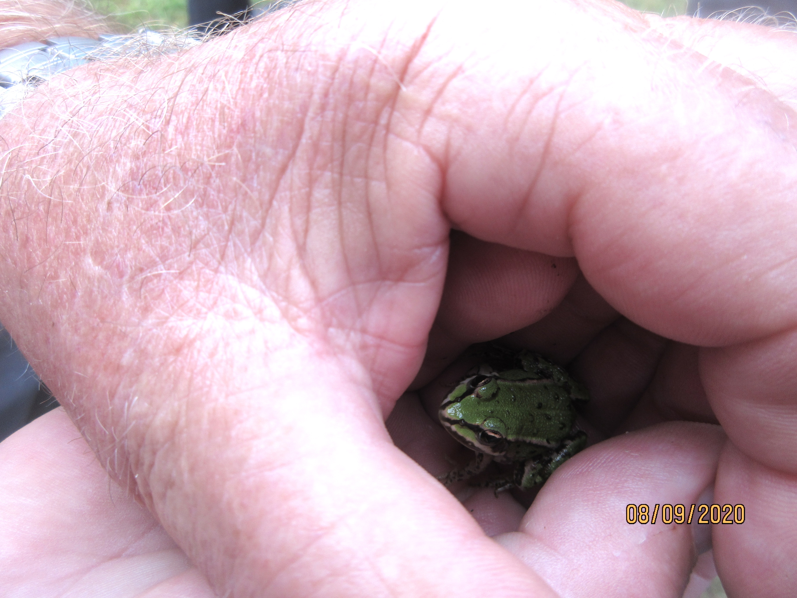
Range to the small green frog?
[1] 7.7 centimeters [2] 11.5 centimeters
2
